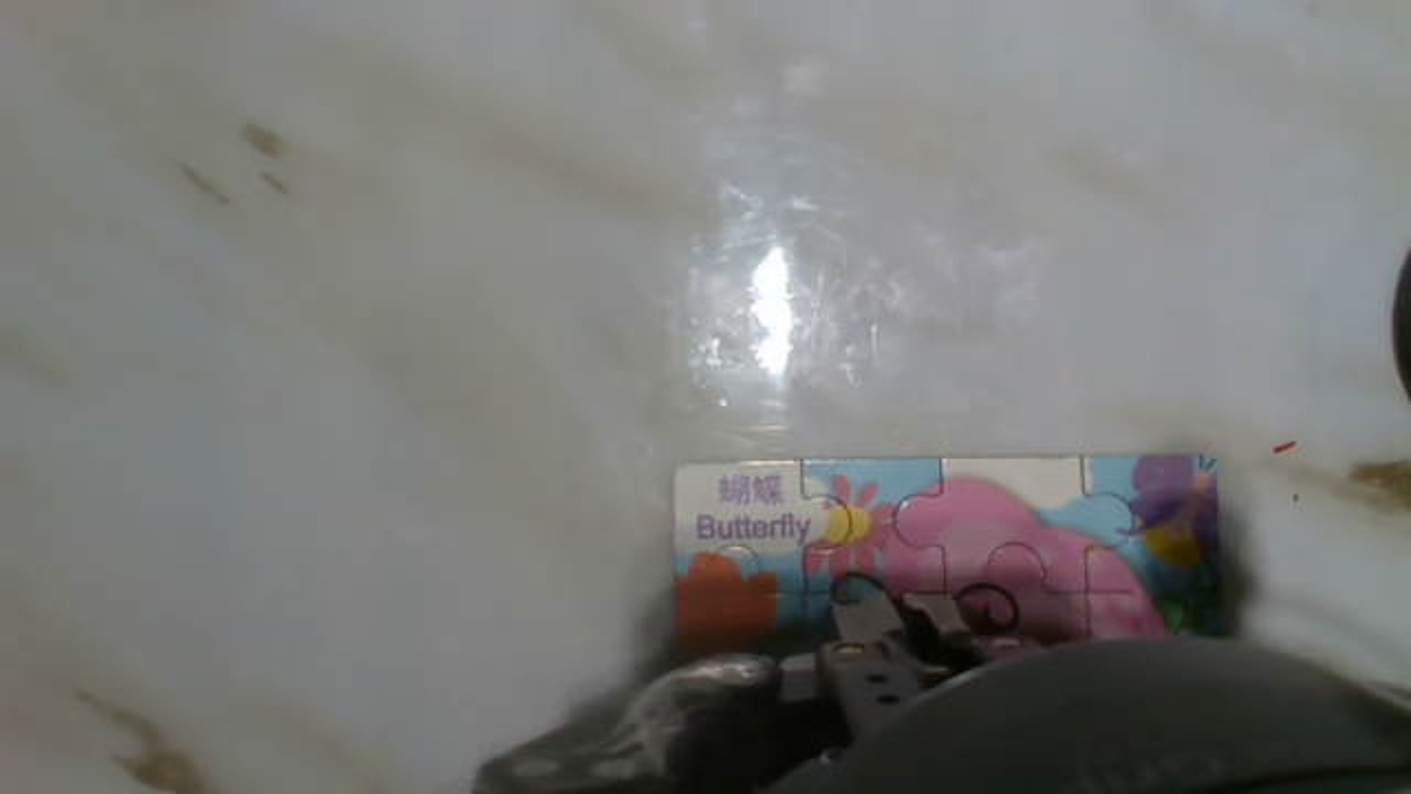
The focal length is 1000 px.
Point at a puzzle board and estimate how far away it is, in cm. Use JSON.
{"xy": [1074, 539], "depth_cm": 22.2}
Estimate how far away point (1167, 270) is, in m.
0.227
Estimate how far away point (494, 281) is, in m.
0.230
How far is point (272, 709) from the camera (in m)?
0.226
